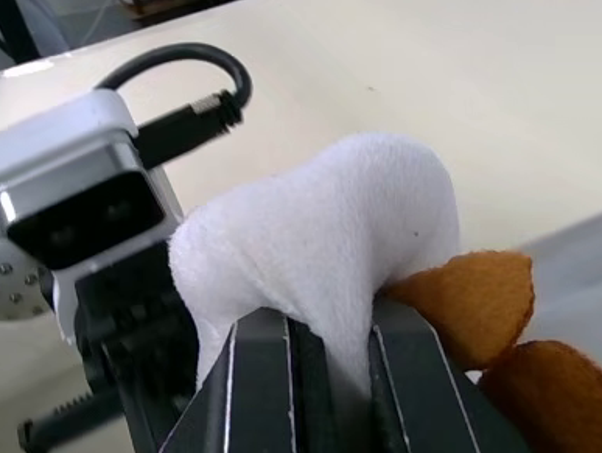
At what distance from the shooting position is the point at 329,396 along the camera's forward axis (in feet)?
0.223

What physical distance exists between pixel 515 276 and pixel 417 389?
26 mm

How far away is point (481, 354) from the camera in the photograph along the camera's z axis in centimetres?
7.9

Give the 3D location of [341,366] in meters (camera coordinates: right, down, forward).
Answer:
(0.005, 0.018, 0.077)

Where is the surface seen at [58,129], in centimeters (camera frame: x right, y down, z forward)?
(-7.3, -2.9, 18.0)

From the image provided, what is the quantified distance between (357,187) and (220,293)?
26 millimetres

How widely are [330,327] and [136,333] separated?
12.6cm

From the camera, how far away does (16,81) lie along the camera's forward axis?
2.054 ft

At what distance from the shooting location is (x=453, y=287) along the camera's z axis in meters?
0.086

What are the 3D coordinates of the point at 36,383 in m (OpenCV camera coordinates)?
(-0.132, 0.078, 0.292)

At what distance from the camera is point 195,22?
2.194 ft

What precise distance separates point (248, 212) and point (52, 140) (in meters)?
0.110

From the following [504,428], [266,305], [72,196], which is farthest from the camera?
[72,196]

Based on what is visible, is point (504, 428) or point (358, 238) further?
point (358, 238)

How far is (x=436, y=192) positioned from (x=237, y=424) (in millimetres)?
55

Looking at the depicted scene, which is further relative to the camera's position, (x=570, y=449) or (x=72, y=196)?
(x=72, y=196)

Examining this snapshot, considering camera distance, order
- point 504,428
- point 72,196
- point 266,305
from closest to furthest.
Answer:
point 504,428, point 266,305, point 72,196

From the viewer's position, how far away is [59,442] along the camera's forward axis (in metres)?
0.196

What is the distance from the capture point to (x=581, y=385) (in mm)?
75

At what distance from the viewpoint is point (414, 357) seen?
0.071 metres

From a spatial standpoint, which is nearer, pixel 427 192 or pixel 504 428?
pixel 504 428

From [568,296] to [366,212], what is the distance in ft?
0.747

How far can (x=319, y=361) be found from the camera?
74 mm
